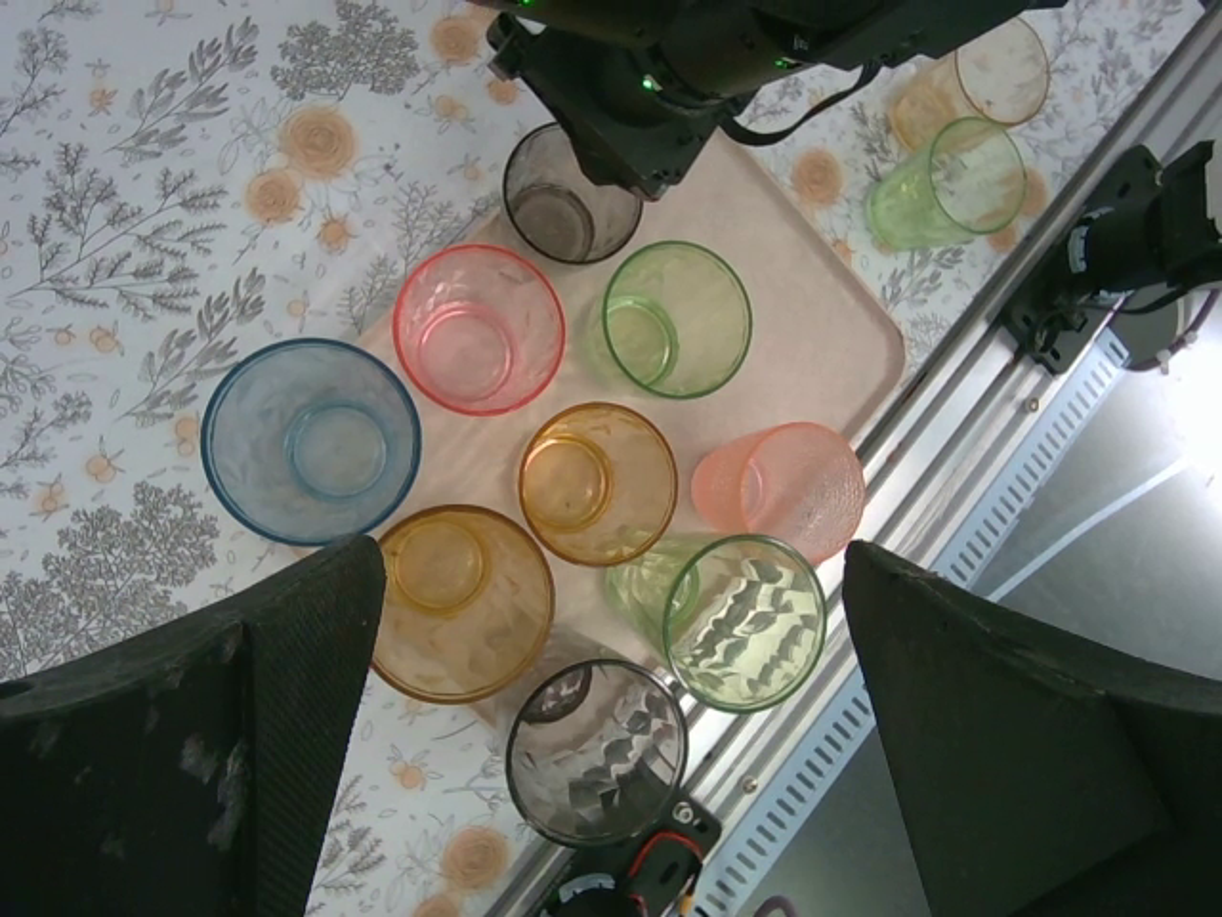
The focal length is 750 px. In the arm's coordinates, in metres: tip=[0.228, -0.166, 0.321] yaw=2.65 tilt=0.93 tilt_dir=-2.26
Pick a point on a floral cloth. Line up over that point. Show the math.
Floral cloth: pixel (231, 172)
Going straight down, the gripper lands at: (507, 517)
Error right in the picture ≈ -0.141 m
Error up in the picture ≈ 0.190 m
Picture right, in the arm's axes = (cos(yaw), sin(yaw)) = (cos(2.65), sin(2.65)) = (-0.882, 0.472)
Picture up, in the arm's axes = (-sin(yaw), cos(yaw)) = (-0.472, -0.882)
Move = error right * picture right + error up * picture up = -0.141 * (-0.882, 0.472) + 0.190 * (-0.472, -0.882) = (0.035, -0.234) m
Target = tip + move = (0.228, -0.166) + (0.035, -0.234) = (0.263, -0.400) m
Length of the move = sqrt(0.035^2 + (-0.234)^2) = 0.237 m
Already lined up (within 0.02 m)? 0.237 >= 0.02, so no
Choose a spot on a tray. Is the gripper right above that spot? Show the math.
Tray: pixel (825, 362)
Going straight down, the gripper lands at: (507, 517)
Error right in the picture ≈ 0.235 m
Error up in the picture ≈ 0.099 m
Picture right, in the arm's axes = (cos(yaw), sin(yaw)) = (cos(2.65), sin(2.65)) = (-0.882, 0.472)
Picture up, in the arm's axes = (-sin(yaw), cos(yaw)) = (-0.472, -0.882)
Move = error right * picture right + error up * picture up = 0.235 * (-0.882, 0.472) + 0.099 * (-0.472, -0.882) = (-0.254, 0.024) m
Target = tip + move = (0.228, -0.166) + (-0.254, 0.024) = (-0.026, -0.142) m
Length of the move = sqrt((-0.254)^2 + 0.024^2) = 0.255 m
Lined up (within 0.02 m)? 0.255 >= 0.02, so no
